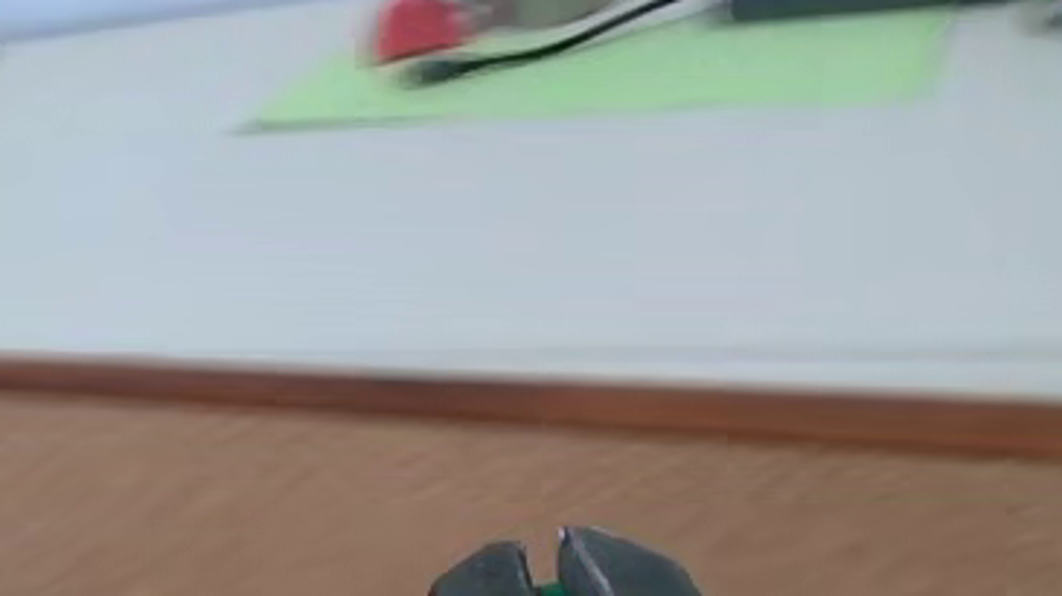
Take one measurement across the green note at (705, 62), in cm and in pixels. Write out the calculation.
Physical size ~ 28.2 cm
Edge pixels: (302, 80), (941, 53)
Size in pixels = sqrt((941 - 302)**2 + (80 - 53)**2) = 640 px
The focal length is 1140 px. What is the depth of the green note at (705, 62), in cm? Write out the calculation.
Depth = focal length * physical size / size in pixels = 1140 * 28.2 / 640 = 50.2 cm
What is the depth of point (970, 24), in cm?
43.2
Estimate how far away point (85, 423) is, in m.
0.311
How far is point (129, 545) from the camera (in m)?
0.261
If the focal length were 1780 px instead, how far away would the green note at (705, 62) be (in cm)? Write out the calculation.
Depth = focal length * physical size / size in pixels = 1780 * 28.2 / 640 = 78.4 cm
